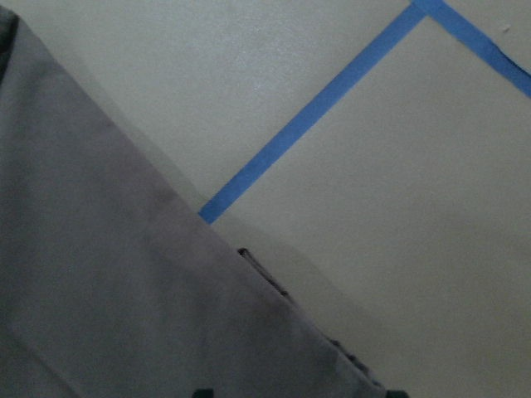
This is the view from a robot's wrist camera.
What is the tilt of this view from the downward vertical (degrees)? 14 degrees
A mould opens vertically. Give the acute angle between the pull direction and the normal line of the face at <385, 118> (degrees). 0 degrees
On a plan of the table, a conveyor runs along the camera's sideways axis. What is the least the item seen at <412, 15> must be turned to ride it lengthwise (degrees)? 43 degrees
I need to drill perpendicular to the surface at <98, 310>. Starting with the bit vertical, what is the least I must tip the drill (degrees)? 6 degrees
